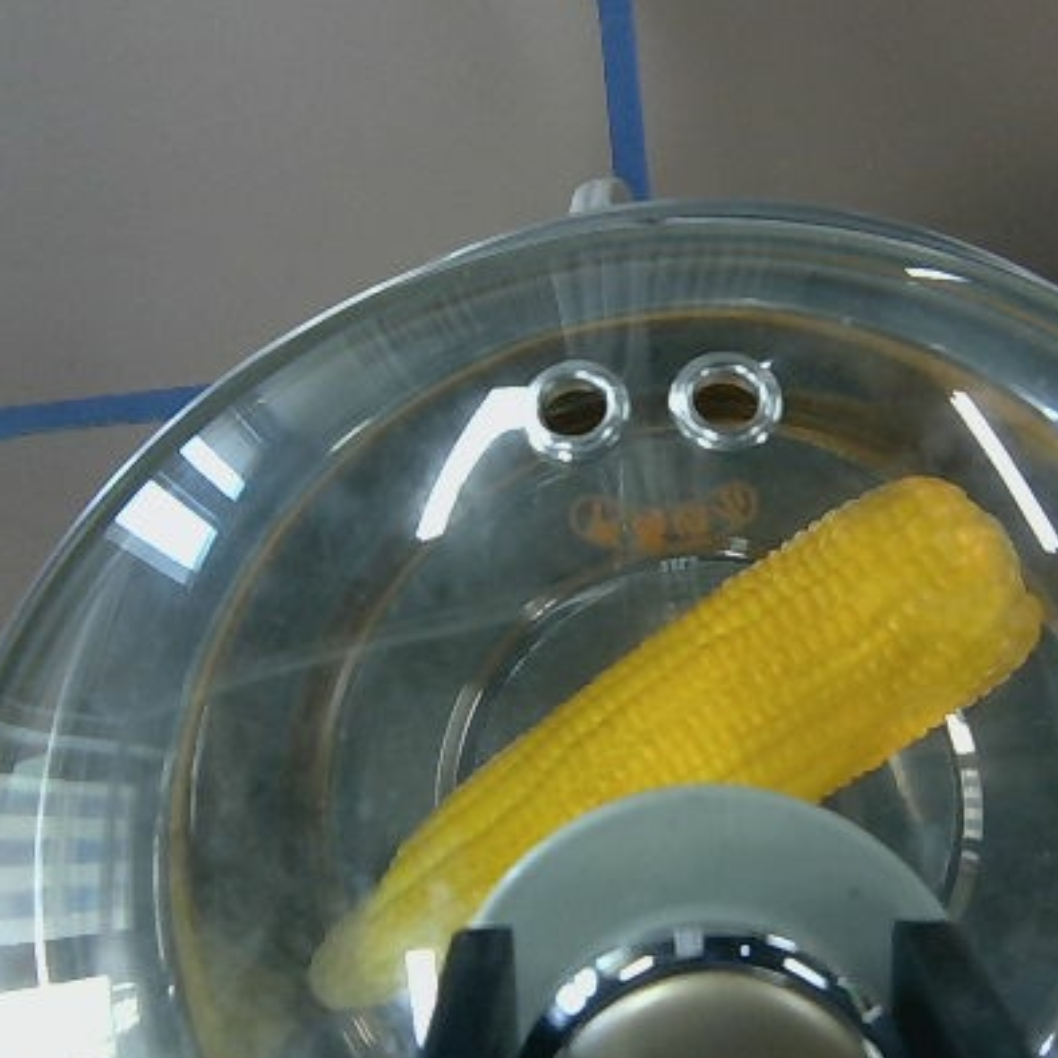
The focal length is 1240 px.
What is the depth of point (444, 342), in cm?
23.7
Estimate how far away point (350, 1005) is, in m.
0.25
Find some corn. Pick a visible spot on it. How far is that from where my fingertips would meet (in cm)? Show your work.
Where the fingertips would meet: pixel (701, 992), depth ~ 16.0 cm
Corn: pixel (890, 613), depth ~ 25.4 cm
Forward = object depth - fingertip depth = 25.4 - 16.0 = 9.4 cm
Right of the fingertips ~ 4.5 cm
Down from the fingertips ~ -4.2 cm
Total distance = sqrt(forward**2 + right**2 + down**2) = sqrt(9.4**2 + 4.5**2 + (-4.2)**2) = 11.2 cm
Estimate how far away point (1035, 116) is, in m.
0.36
